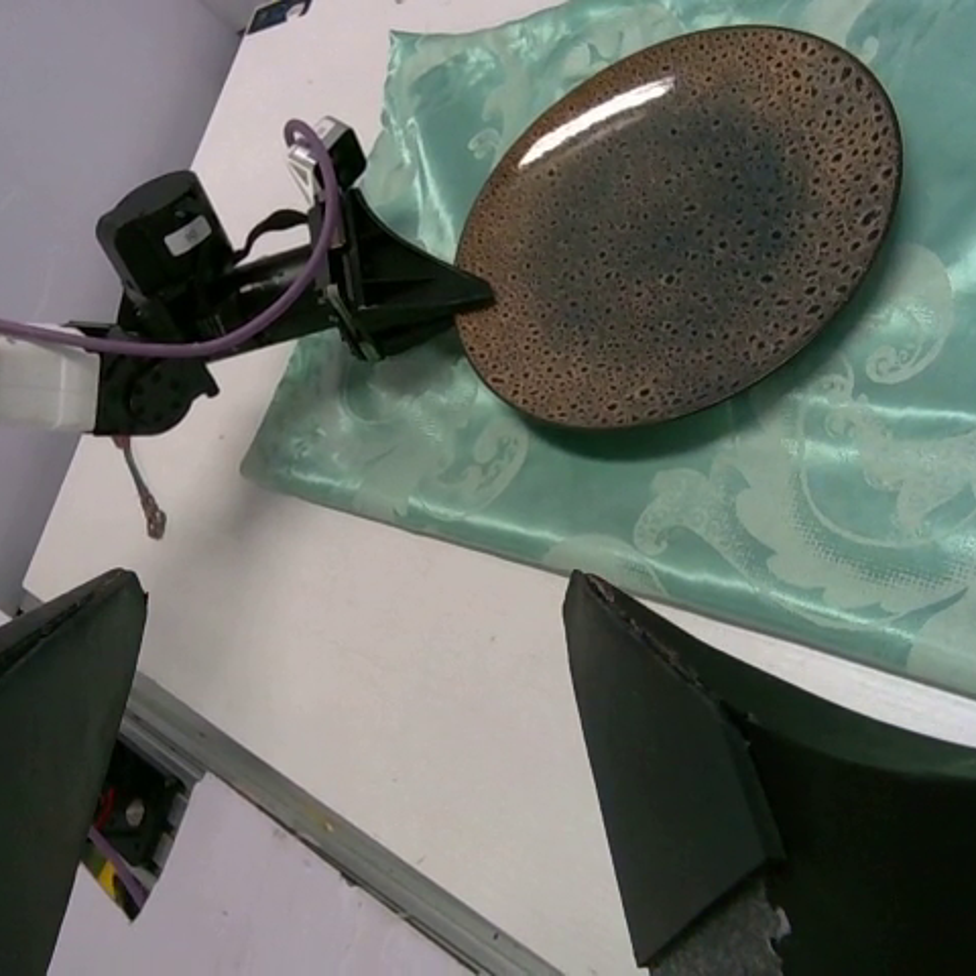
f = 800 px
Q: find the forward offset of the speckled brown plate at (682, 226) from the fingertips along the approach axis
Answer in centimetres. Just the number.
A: 31.8
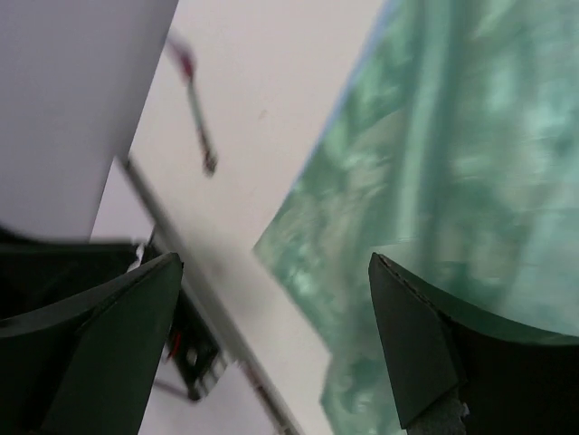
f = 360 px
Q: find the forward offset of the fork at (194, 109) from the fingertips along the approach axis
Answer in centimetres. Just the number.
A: 32.3
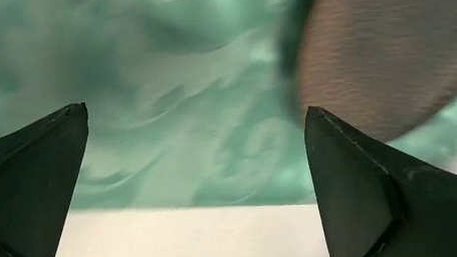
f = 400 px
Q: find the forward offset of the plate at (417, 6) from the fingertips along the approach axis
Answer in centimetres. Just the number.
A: 12.4
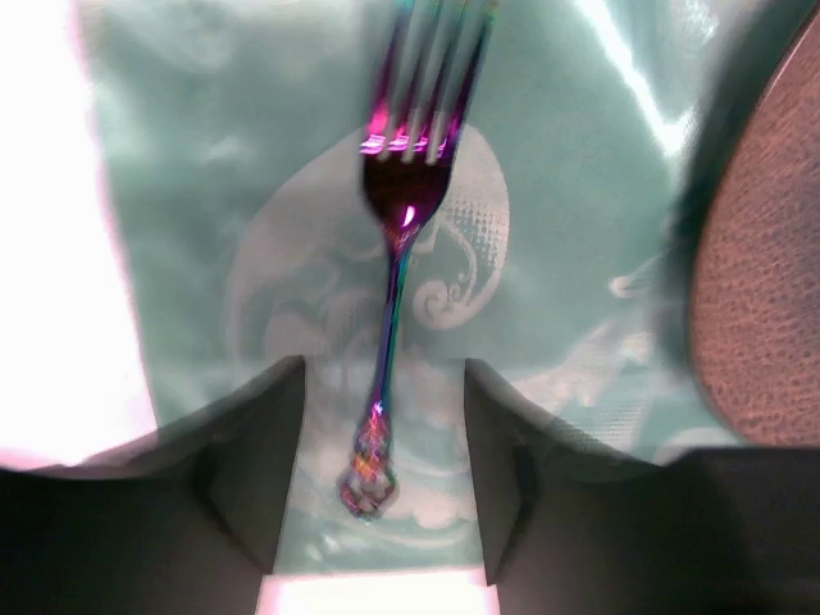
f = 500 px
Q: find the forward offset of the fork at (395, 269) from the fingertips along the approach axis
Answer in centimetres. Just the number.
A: 3.0
